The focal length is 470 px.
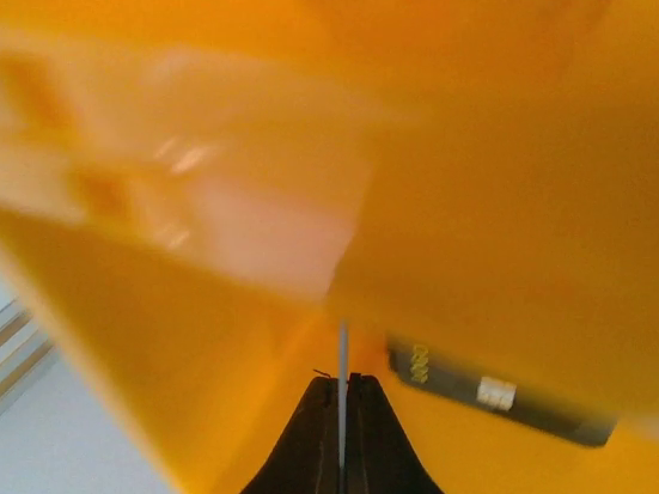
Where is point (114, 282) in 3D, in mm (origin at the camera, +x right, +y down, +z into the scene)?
(-34, 6, 75)

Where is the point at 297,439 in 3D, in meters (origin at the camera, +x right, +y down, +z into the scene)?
(-0.005, 0.028, 0.068)

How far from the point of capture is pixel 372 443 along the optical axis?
6.7cm

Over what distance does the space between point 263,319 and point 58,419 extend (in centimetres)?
19.4

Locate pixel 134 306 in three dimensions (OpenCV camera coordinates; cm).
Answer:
(-3.3, 1.0, 8.1)

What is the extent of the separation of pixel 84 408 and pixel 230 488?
173mm

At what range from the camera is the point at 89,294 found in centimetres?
7.3

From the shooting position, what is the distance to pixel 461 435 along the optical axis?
0.12m

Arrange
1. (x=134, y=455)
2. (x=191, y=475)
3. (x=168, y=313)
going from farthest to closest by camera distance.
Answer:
(x=134, y=455)
(x=191, y=475)
(x=168, y=313)

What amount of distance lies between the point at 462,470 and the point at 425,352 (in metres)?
0.03

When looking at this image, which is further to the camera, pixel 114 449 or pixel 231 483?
pixel 114 449

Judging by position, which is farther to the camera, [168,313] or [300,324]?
[300,324]

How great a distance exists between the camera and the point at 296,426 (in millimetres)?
72

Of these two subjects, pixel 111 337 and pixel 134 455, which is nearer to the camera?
pixel 111 337

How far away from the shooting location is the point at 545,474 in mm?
117

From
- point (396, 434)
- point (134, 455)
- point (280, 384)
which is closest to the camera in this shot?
point (396, 434)

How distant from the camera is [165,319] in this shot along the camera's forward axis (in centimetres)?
8.9

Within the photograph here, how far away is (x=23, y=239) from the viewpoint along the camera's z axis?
62mm

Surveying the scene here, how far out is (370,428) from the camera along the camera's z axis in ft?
0.23

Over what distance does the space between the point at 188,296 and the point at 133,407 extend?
0.02 meters

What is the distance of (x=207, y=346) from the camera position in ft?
0.34

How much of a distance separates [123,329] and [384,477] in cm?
5.0
